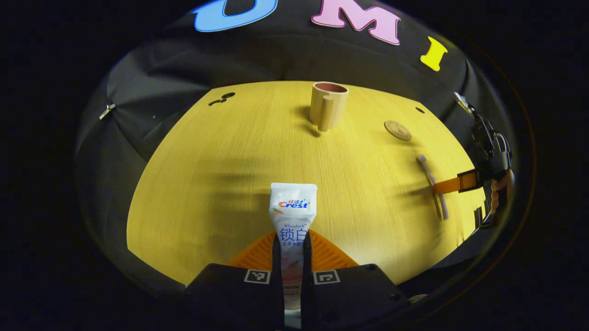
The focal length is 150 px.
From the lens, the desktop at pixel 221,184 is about 231 millimeters away.
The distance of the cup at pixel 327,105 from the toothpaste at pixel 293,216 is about 214 millimeters.
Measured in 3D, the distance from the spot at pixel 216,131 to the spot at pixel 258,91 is 258 millimeters.
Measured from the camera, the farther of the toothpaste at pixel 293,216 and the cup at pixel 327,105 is the cup.
